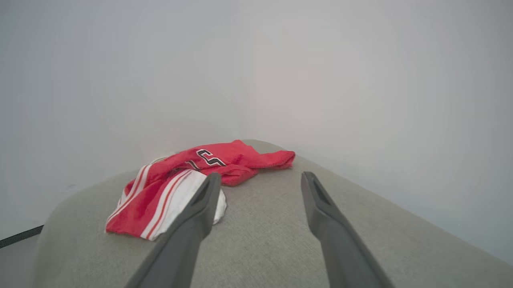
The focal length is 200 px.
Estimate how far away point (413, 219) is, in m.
0.305
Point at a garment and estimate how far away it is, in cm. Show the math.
Pixel: (157, 194)
Opposite edges: (106, 226), (252, 147)
Size in the image = sqrt((252 - 106)^2 + (226 - 147)^2) = 166 px
Real size ≈ 27.6 cm
Distance = focal length * real size / size in the image = 200 * 27.6 / 166 = 33.3 cm
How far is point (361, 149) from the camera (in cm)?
52.4
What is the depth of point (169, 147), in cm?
97.0
